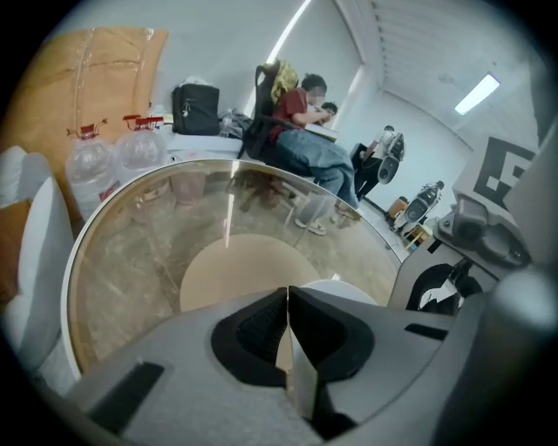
Input: When you look at this photo, can you tell me which of the two, the spot at (219, 116) or the spot at (368, 133), is positioned farther away from the camera that took it? Reply in plain English.
Output: I'd go with the spot at (368, 133).
Input: What distance is the spot at (249, 133) from the camera at? (Unit: cm) Reply in plain English.
Output: Estimated at 77.9 cm.
Input: Estimate how far from the lens the spot at (252, 144) is. (Unit: cm) Reply in plain English.
Output: It's 78.6 cm away.
Input: Estimate the camera's range to the spot at (319, 189). (Unit: cm) Reply in plain English.
Output: I'd say 43.9 cm.
Input: What's the range from the camera to the spot at (181, 142)? (Unit: cm) Reply in plain English.
Output: Roughly 62.5 cm from the viewpoint.
Input: Can you estimate how far the spot at (252, 144) is from the spot at (219, 116)? (Unit: cm) Reply in plain English.
Output: That's roughly 41.2 cm.
